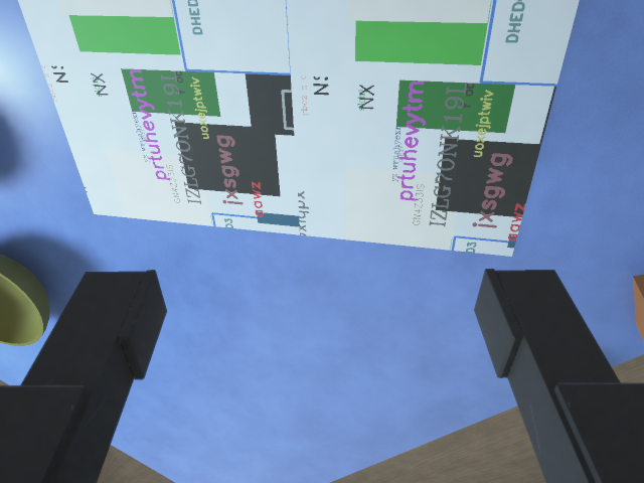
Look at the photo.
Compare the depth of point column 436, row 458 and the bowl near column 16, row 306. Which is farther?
point column 436, row 458
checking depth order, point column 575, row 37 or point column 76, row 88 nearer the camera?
point column 575, row 37
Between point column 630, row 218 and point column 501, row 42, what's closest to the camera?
point column 501, row 42
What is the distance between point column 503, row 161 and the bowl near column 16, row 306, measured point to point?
427 mm
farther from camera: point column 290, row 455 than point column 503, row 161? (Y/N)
Y
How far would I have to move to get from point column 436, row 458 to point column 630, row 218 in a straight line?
1693 mm
